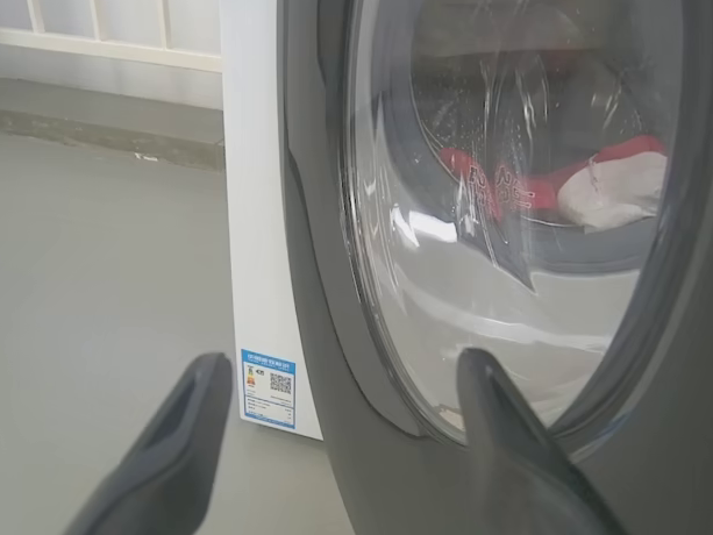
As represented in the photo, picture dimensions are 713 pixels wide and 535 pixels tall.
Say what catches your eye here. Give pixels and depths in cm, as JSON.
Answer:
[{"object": "white railing", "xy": [34, 36], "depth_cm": 129.6}]

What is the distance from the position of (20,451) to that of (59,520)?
0.12m

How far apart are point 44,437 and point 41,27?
1.06 meters

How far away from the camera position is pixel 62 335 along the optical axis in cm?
82.2

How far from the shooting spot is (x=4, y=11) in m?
1.31

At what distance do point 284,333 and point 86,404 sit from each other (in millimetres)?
321

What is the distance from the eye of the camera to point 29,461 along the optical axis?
24.98 inches

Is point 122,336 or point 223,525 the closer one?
point 223,525

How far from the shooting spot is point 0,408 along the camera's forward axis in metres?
0.70

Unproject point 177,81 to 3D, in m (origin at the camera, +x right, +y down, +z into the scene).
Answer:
(-0.439, -0.451, 1.366)

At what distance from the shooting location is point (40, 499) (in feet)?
1.95

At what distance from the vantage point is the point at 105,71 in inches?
54.88

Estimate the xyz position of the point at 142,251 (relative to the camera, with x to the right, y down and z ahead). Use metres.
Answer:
(-0.398, -0.028, 1.035)

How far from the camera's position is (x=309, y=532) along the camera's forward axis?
58.0cm

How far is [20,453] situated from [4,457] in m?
0.02

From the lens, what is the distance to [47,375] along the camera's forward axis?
0.75 meters

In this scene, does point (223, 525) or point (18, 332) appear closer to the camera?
point (223, 525)
